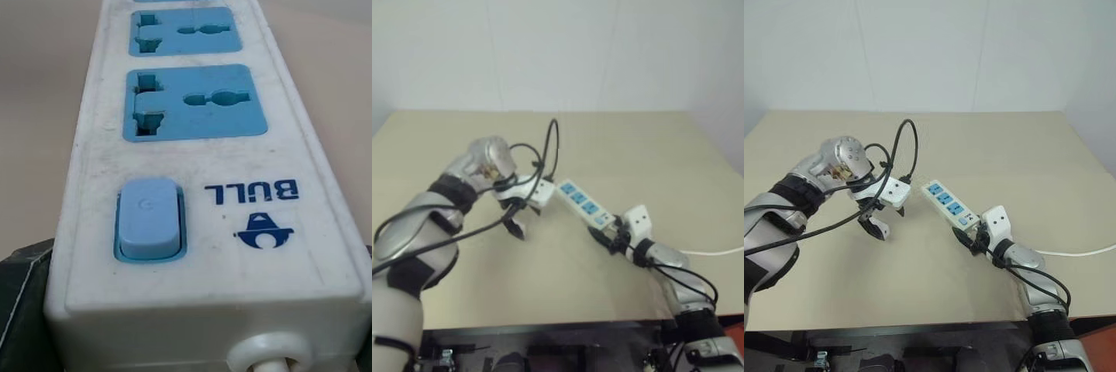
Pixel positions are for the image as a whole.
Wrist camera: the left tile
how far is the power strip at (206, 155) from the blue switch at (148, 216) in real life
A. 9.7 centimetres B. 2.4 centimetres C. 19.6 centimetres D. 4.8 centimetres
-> B
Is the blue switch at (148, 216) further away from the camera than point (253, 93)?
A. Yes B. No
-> B
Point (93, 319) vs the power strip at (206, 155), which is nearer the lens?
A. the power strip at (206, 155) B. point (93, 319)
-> B
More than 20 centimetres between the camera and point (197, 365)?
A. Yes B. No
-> B
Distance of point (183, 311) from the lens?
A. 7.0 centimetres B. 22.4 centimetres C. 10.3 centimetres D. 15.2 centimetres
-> A
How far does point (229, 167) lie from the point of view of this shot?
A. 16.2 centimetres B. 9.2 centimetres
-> B
